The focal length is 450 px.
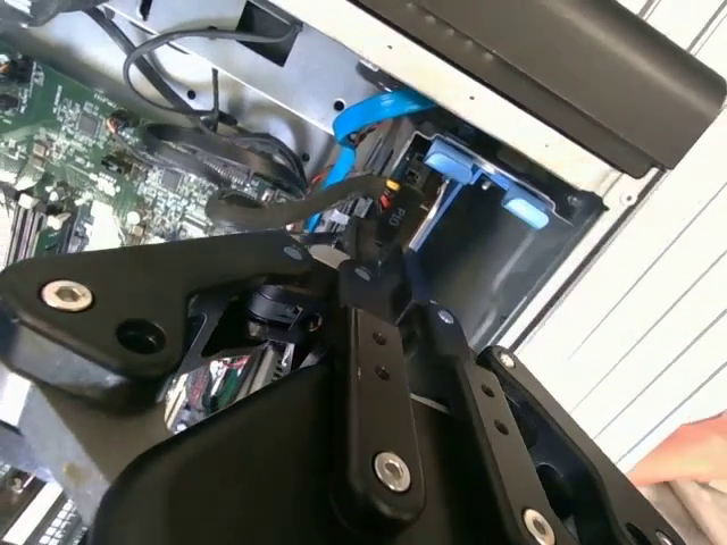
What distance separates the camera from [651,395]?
0.38 meters

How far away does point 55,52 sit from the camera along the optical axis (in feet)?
0.93

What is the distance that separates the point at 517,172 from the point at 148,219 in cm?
25.7

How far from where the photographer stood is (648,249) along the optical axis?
32.0 cm

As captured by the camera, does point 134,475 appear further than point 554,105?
No

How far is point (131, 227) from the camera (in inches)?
12.48

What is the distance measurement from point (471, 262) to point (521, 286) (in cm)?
5.4

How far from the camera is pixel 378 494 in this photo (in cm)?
6.1

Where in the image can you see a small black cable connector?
(392, 204)

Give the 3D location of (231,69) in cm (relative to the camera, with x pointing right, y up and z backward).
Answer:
(-5.8, 9.0, -20.0)

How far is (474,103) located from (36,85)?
0.951 feet

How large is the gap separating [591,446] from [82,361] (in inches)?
3.81

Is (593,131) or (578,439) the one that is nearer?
(578,439)

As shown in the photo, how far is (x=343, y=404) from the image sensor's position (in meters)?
0.08

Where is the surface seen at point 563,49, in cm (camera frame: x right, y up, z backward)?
(5.8, 6.4, -12.9)

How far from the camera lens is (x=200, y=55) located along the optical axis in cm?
19.8

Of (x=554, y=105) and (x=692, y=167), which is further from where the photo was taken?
(x=692, y=167)

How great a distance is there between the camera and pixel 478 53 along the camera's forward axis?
12.9cm
